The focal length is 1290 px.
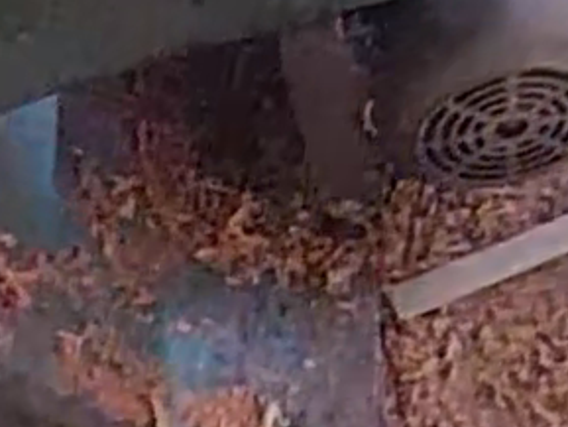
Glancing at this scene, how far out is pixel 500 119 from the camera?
0.987 metres

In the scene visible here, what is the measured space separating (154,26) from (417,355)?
58.4 cm

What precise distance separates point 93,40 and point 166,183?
0.469 metres

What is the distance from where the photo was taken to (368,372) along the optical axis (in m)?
1.058

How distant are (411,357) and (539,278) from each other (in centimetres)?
14.2

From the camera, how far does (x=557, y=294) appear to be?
114.7 centimetres

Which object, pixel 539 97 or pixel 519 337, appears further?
pixel 519 337

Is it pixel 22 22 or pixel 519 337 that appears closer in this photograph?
pixel 22 22

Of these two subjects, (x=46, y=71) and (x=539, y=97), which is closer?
(x=46, y=71)

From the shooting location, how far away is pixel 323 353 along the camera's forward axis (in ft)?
3.486

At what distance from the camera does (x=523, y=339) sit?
1131 mm

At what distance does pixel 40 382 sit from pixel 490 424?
0.395 meters

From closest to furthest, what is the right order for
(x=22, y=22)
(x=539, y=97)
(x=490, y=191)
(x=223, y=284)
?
(x=22, y=22), (x=539, y=97), (x=223, y=284), (x=490, y=191)

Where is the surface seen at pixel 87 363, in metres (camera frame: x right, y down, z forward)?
(-0.145, 0.111, 0.963)

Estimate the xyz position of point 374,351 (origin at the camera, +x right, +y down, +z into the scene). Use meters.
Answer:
(0.076, 0.115, 1.073)

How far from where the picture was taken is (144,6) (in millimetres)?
603

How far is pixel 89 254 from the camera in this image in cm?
101.2

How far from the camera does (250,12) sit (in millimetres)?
607

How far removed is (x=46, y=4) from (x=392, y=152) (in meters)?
0.483

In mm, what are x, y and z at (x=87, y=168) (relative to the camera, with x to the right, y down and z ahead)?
(-159, -36, 1073)

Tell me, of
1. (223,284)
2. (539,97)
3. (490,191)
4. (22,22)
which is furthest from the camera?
(490,191)

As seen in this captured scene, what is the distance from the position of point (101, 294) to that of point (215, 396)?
0.396ft

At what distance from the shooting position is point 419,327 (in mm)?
1142
